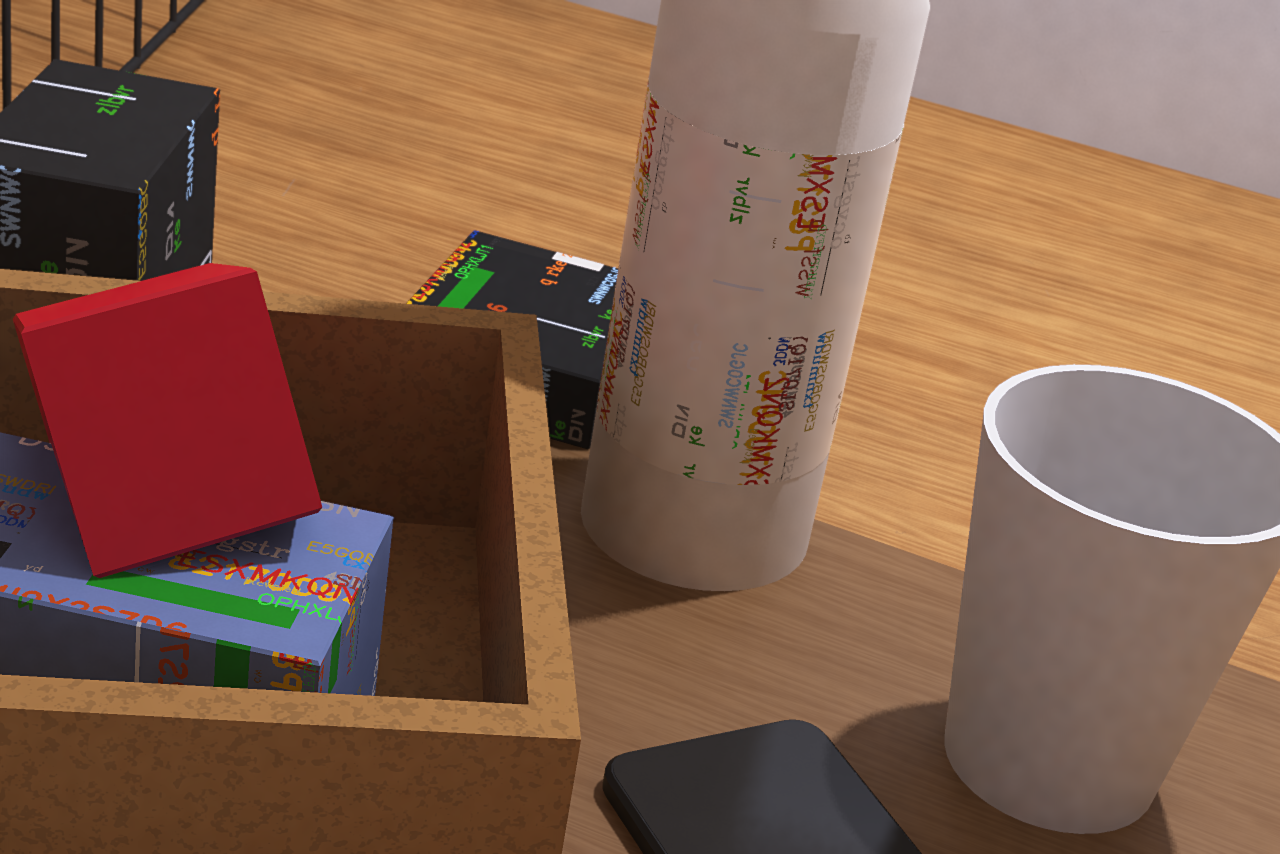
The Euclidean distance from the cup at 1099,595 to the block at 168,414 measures 9.3 inches.
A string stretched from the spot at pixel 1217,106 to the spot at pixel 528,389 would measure 21.0 inches.
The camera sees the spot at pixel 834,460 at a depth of 29.2 inches.
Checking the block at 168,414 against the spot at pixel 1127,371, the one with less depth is the block at 168,414.
